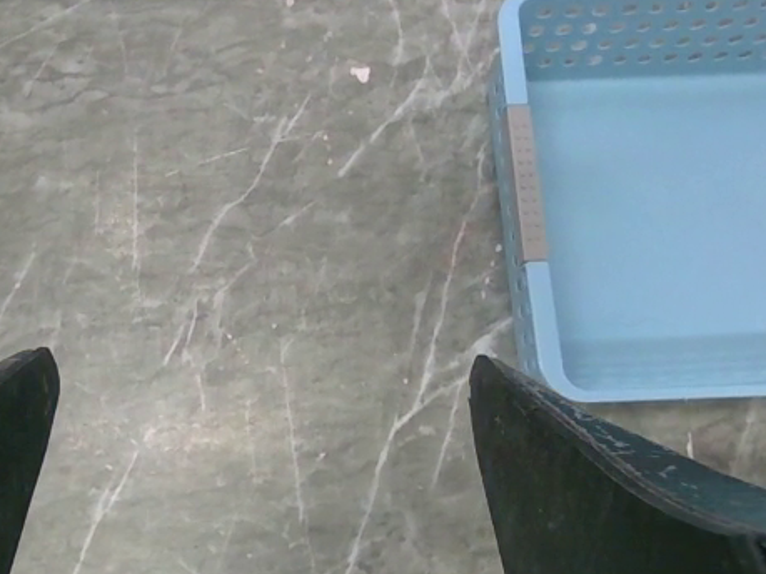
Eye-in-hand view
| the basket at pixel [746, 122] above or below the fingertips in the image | Above. |
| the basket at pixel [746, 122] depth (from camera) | 0.433 m. |
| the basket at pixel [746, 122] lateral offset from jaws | 0.280 m right. |
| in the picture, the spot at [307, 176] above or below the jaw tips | Above. |
